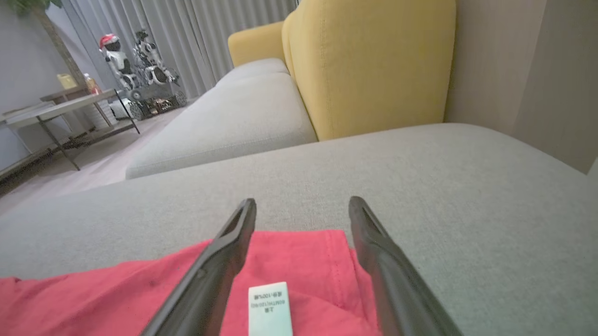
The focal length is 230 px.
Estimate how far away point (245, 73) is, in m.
1.707
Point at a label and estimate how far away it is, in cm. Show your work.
Pixel: (269, 308)
Opposite edges: (248, 308), (289, 308)
Apparent size = 289 - 248 = 41 px
Actual size ≈ 2.6 cm
Depth = focal length * actual size / apparent size = 230 * 2.6 / 41 = 14.6 cm
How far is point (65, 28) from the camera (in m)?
2.659
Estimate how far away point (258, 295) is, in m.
0.148
